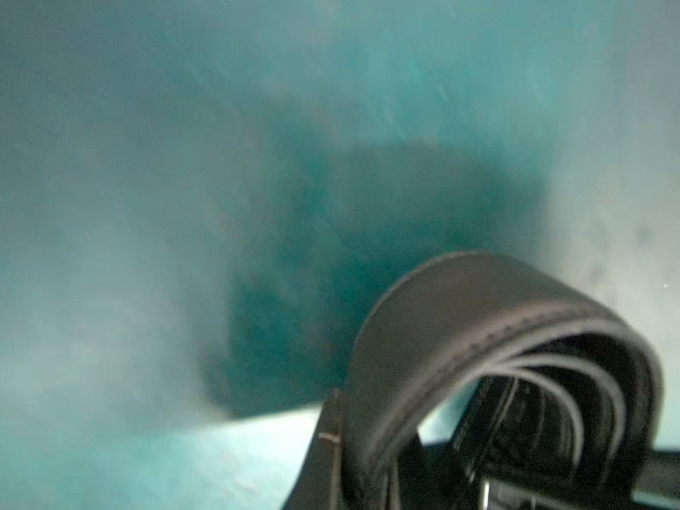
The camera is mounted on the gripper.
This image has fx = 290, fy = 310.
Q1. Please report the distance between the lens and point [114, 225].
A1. Roughly 7.8 cm from the viewpoint.

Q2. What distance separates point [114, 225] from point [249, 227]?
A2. About 3.4 cm apart.

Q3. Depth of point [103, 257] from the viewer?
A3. 8.0 cm or so.

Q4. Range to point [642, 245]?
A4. That's 10.1 cm.

